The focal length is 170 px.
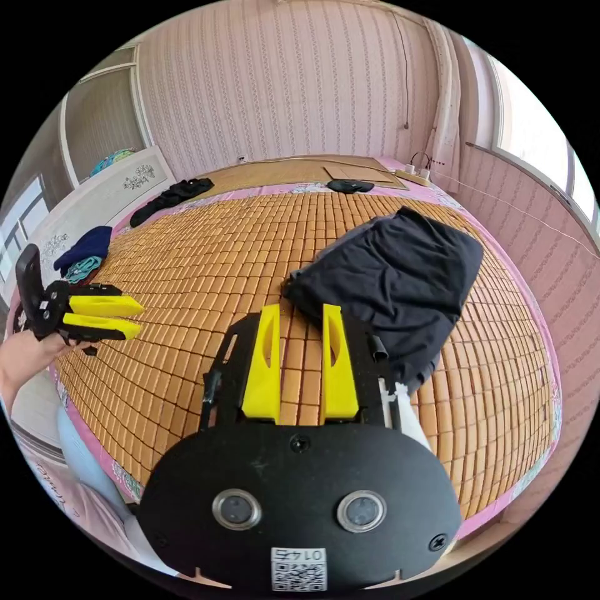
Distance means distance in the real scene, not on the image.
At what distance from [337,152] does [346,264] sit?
5.631 ft

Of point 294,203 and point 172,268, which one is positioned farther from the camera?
point 294,203

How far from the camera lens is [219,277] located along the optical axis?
366 mm

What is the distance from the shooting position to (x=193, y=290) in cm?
35.0

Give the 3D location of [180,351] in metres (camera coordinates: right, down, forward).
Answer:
(-0.215, 0.085, 0.265)

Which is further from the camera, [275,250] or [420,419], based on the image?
[275,250]

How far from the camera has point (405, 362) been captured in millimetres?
176

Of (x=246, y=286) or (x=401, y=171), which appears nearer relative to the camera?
(x=246, y=286)

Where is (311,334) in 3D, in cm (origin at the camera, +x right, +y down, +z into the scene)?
(1.8, 4.7, 26.5)

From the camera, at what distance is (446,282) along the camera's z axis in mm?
245

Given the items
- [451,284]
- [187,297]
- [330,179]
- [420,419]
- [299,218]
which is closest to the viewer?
[420,419]

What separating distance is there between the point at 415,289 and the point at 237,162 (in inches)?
79.82

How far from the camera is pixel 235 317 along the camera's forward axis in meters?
0.299

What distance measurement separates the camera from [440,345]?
0.626ft

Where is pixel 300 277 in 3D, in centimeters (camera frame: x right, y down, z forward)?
(0.0, -4.6, 29.4)

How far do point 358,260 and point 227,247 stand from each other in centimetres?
33.3

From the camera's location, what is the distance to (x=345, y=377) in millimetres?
69

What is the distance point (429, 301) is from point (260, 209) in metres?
0.584

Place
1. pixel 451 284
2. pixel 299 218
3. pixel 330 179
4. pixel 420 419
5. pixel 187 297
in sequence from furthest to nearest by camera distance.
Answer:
pixel 330 179 > pixel 299 218 > pixel 187 297 > pixel 451 284 > pixel 420 419

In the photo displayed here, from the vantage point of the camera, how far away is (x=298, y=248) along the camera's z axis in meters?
0.398

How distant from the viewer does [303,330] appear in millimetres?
271

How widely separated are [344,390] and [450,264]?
33.7 cm

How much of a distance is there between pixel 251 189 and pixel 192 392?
0.873 m
